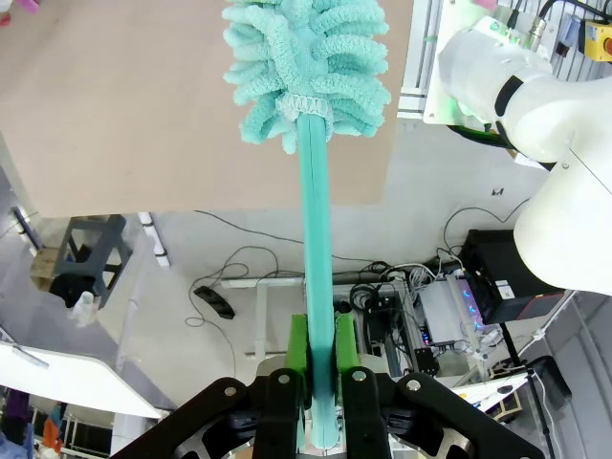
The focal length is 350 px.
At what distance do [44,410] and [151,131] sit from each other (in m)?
5.416

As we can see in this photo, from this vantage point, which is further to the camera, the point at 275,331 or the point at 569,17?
the point at 275,331

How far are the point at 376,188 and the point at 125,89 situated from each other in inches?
14.99

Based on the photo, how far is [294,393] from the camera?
97mm

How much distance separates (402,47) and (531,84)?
162 mm

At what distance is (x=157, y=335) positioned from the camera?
2.525m

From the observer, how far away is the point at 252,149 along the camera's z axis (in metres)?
0.452

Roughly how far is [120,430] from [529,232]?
4.888 metres

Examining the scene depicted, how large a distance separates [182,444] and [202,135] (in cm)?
41.4

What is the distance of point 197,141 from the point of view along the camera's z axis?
0.434m

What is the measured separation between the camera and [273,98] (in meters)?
0.117

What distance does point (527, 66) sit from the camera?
35.0 cm

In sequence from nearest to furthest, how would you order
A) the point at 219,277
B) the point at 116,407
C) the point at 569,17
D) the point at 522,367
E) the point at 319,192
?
1. the point at 319,192
2. the point at 569,17
3. the point at 116,407
4. the point at 522,367
5. the point at 219,277

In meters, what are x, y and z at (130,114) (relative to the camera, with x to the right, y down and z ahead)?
(-0.237, -0.159, 0.393)

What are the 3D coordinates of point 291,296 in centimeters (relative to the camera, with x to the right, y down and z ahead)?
(-12.7, 37.7, 211.7)

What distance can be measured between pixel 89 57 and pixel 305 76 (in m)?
0.391

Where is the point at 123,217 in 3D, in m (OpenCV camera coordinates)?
(-0.985, -0.095, 1.638)

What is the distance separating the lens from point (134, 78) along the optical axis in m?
0.360

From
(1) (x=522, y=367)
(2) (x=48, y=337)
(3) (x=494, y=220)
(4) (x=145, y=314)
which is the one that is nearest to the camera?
(1) (x=522, y=367)

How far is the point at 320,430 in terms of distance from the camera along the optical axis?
122 millimetres

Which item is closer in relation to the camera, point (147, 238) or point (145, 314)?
point (147, 238)

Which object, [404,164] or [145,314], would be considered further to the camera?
[145,314]

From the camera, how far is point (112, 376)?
99.1 centimetres
